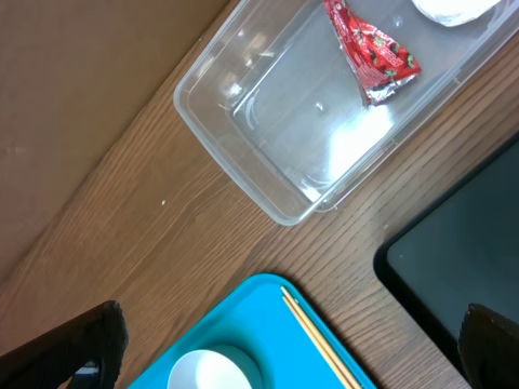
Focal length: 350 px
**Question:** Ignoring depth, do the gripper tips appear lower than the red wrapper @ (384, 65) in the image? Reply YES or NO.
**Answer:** YES

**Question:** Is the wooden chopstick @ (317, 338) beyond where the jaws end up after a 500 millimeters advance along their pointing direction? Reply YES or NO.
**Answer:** NO

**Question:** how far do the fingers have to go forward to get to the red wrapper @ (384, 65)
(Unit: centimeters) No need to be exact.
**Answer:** 32 centimeters

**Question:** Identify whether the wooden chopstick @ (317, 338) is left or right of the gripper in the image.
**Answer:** right

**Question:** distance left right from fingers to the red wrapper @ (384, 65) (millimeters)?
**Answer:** 96 millimeters right

